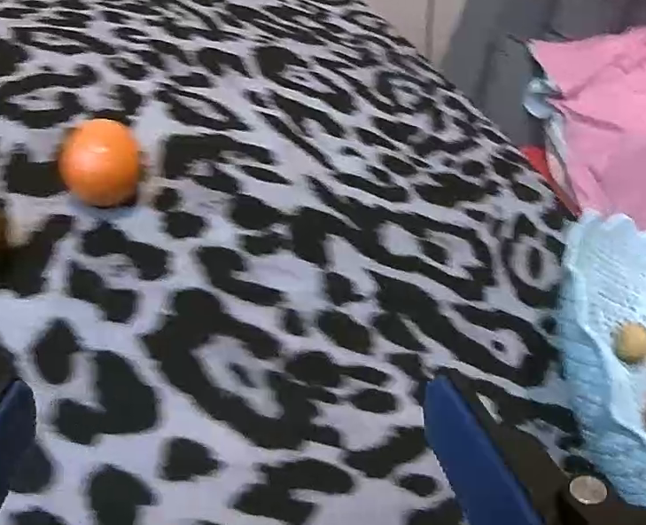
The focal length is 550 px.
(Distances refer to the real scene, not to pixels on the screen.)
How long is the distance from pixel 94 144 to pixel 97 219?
0.112ft

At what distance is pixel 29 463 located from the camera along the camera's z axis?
0.151 metres

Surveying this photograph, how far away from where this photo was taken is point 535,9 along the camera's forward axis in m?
1.295

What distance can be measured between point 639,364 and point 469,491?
0.278m

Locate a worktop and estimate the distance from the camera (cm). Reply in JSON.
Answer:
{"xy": [200, 354], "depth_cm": 20.6}

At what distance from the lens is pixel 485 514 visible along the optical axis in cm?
8.9

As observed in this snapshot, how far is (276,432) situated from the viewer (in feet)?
0.642

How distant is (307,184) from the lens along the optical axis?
0.300m

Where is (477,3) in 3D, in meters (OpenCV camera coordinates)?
(0.444, -0.685, 1.329)

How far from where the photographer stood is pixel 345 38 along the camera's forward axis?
46.8 cm

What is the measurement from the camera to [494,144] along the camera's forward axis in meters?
0.427

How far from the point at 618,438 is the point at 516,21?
137.9 centimetres

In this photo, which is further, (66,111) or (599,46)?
(599,46)

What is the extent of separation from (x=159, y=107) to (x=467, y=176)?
212 millimetres

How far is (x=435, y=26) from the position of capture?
1.381 metres

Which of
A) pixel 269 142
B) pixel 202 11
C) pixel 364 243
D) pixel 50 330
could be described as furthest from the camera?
pixel 202 11

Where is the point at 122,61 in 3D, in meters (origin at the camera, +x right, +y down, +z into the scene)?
(-0.126, -0.130, 0.318)

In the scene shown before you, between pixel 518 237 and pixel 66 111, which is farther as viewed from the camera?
pixel 518 237
